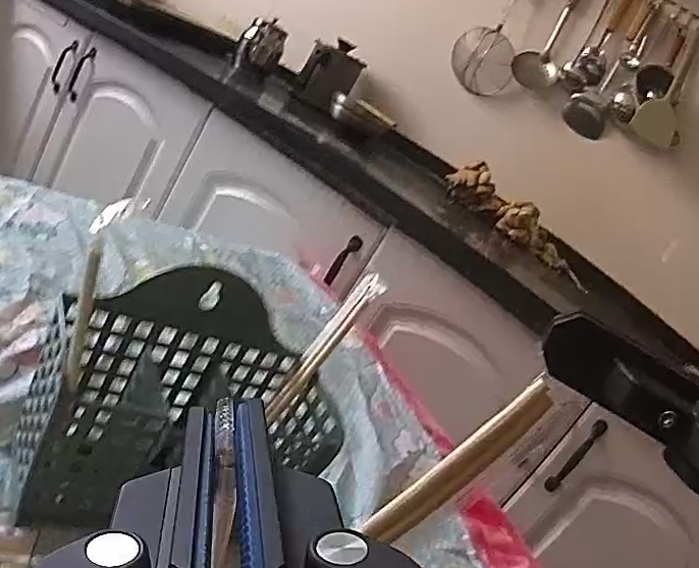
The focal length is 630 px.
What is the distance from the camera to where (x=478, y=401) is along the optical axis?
88.4 centimetres

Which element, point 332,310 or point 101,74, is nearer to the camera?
point 332,310

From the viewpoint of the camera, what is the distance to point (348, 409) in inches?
25.08

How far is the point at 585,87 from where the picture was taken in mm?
1292

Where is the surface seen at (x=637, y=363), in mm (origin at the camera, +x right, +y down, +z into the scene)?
(77, 20, 153)

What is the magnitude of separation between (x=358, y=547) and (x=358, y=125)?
122.3cm

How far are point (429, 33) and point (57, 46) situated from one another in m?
0.87

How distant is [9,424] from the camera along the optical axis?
36.1 cm

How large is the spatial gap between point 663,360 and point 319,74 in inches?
52.41

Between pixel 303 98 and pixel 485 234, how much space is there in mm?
575

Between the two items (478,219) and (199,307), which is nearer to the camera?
(199,307)

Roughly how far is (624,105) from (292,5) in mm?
898

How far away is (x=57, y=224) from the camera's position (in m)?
0.62

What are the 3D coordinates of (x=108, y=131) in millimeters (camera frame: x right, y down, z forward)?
(-474, -310, 1166)

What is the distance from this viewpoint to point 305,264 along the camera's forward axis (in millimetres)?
992

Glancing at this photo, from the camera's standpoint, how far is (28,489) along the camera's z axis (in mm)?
296

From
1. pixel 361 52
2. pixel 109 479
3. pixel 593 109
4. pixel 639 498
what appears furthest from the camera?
pixel 361 52

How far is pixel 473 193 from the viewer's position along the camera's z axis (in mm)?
1246

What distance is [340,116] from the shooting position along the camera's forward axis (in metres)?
1.24

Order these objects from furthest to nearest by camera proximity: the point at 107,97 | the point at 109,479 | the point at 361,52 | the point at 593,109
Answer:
1. the point at 361,52
2. the point at 593,109
3. the point at 107,97
4. the point at 109,479

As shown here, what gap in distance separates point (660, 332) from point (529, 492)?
1.906ft

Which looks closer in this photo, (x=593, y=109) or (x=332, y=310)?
(x=332, y=310)

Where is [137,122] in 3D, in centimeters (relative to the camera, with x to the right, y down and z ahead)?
(-39.8, -31.2, 112.7)
